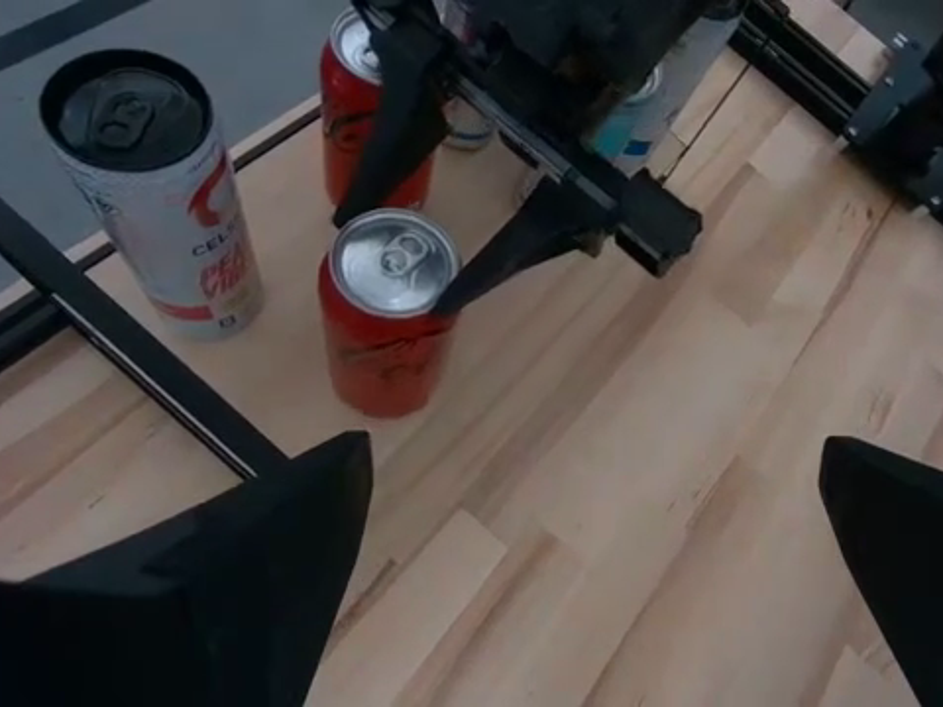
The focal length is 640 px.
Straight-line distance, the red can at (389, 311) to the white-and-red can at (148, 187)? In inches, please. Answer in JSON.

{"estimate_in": 3.9}

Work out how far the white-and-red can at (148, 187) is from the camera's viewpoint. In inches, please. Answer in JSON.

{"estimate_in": 9.2}

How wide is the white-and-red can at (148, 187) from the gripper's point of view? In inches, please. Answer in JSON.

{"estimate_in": 2.3}

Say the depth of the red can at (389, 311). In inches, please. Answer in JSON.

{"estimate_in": 10.4}

